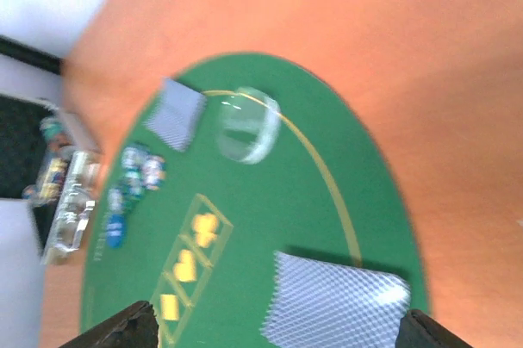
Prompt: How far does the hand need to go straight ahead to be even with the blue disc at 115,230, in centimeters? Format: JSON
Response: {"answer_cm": 28.6}

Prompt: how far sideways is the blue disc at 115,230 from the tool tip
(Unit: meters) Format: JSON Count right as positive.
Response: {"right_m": -0.206}

